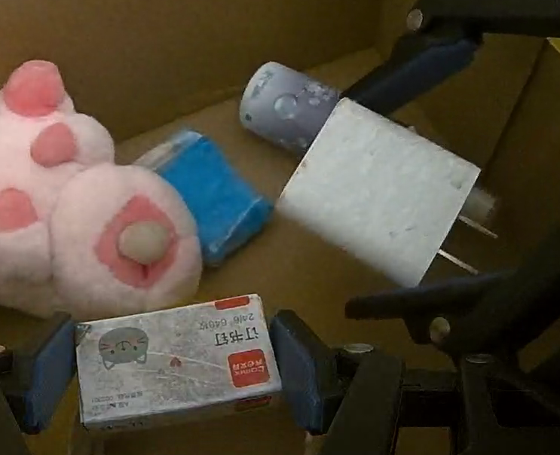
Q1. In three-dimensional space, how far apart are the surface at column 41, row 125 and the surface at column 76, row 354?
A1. approx 8.4 centimeters

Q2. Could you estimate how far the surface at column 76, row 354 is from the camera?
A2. I'd estimate 13.7 centimeters.

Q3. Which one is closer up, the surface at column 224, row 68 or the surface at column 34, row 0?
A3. The surface at column 34, row 0 is closest.

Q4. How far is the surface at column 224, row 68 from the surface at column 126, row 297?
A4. About 12.0 centimeters apart.

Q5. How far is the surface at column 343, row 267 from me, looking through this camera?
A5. 23.4 centimeters.

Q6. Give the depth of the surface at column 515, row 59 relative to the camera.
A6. I'd say 18.5 centimeters.

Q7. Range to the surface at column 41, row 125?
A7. The camera is 17.7 centimeters from the surface at column 41, row 125.

